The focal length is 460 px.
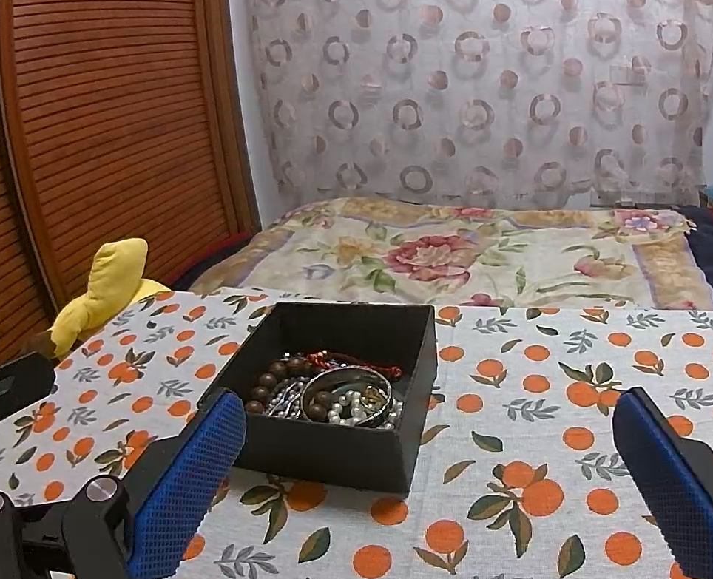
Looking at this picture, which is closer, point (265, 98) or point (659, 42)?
point (659, 42)

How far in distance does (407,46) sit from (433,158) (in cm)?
55.7

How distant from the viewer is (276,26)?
6.622 ft

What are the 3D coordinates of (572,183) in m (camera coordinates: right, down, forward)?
(1.004, -0.498, 1.930)

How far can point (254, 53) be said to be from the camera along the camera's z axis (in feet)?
6.965

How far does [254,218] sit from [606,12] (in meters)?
1.979

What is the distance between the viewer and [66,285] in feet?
2.806

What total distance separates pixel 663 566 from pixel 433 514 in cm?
13.3

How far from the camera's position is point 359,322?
0.349m

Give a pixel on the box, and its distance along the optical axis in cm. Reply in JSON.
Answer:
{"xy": [328, 452], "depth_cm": 24.8}

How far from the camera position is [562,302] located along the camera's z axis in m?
0.906

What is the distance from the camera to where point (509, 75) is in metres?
1.805

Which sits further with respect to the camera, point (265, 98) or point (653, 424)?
point (265, 98)

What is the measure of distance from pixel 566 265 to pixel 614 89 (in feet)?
3.925

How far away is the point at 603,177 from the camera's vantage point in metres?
1.858

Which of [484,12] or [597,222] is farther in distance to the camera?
[484,12]

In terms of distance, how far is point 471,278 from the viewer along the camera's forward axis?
1.072m

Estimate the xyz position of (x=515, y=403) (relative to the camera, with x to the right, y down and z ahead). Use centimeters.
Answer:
(11.0, 8.2, 30.2)
